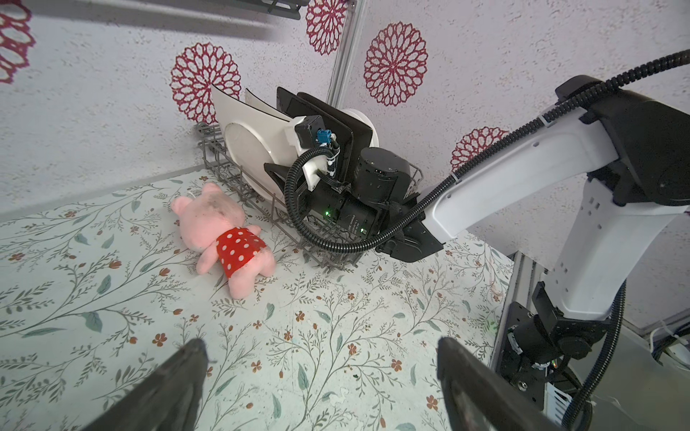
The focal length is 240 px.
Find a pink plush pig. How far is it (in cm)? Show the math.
Position in the image: (224, 235)
Opposite edges: (200, 194), (250, 292)
Size in the image = √((250 − 200)² + (292 − 194)²) = 110 px
Real size ≈ 18.0 cm
Distance = focal length × real size ÷ size in the image = 240 × 18.0 ÷ 110 = 39.3 cm
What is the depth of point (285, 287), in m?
0.434
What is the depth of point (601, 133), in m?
0.221
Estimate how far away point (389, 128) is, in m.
0.820
